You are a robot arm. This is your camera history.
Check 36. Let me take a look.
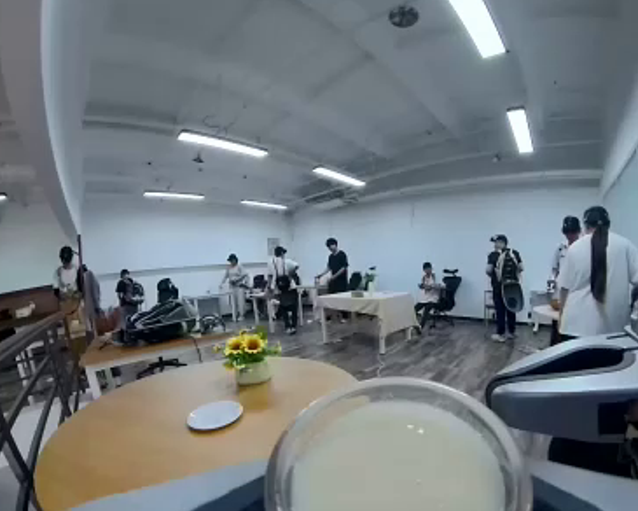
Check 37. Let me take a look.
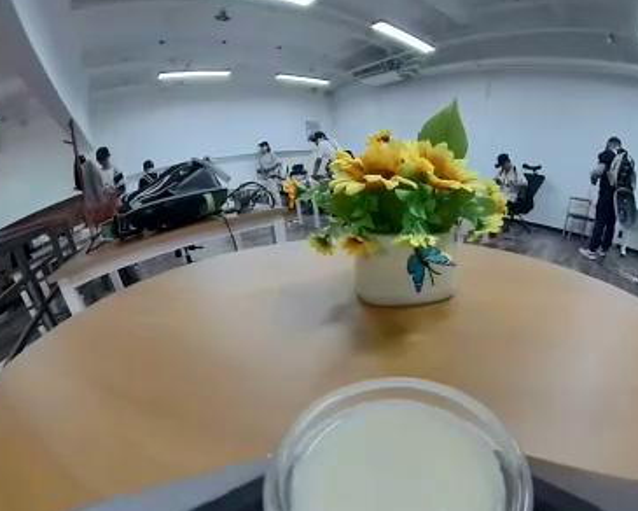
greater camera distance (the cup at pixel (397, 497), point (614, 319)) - point (614, 319)
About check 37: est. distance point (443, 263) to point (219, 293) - 0.31 m
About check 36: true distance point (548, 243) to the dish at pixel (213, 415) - 5.32 m
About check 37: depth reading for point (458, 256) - 0.42 m
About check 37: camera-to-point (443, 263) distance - 0.19 m
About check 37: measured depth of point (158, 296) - 0.42 m
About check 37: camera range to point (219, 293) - 0.39 m
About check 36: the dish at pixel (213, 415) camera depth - 0.65 m
